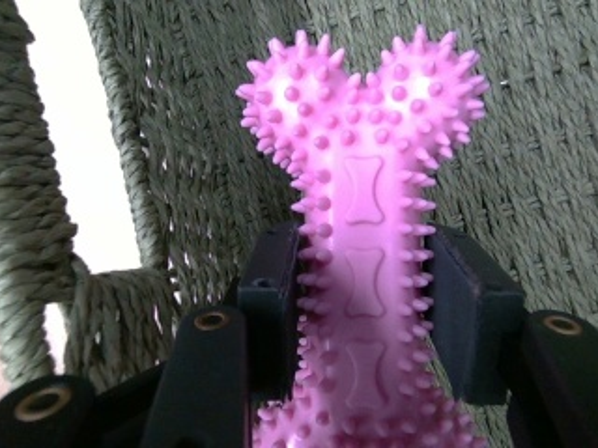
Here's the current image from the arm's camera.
(1) Which is the more distant of pixel (234, 249) and pixel (385, 206)?
Solution: Between pixel (234, 249) and pixel (385, 206), the one lying at greater depth is pixel (234, 249).
(2) Tell me how far into the scene pixel (337, 346) sits, measured from the camera. Use cm.
Solution: Pixel (337, 346) has a depth from the camera of 7.7 cm.
(3) How far is the pink spiky bone toy seen at (365, 232) from where the picture was taken, in cm?
Solution: The pink spiky bone toy seen at (365, 232) appears at a camera distance of 7.8 cm.
(4) If I'm looking through this camera, how far away is pixel (445, 238), in cm?
Solution: The image puts pixel (445, 238) at a depth of 8.3 cm.
(5) Who's farther from the camera here, pixel (438, 307) or pixel (344, 21)?
Solution: Of pixel (438, 307) and pixel (344, 21), the more remote from the camera is pixel (344, 21).
